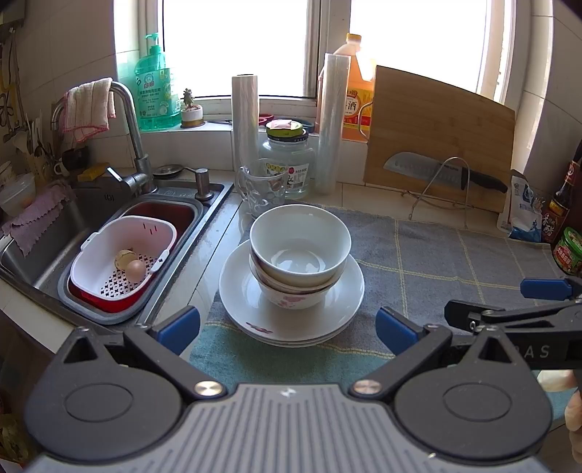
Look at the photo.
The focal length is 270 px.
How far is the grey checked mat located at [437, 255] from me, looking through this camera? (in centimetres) Close to 43.4 centimetres.
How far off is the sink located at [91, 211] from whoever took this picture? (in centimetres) Estimated at 67.8 centimetres.
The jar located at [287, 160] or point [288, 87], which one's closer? The jar located at [287, 160] is the nearer one.
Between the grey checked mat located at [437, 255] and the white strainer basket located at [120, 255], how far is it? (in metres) Around 0.603 metres, point to point.
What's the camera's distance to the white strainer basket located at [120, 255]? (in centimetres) Looks like 47.0 centimetres.
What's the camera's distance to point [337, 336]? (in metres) Point [337, 336] sits about 0.317 metres away.
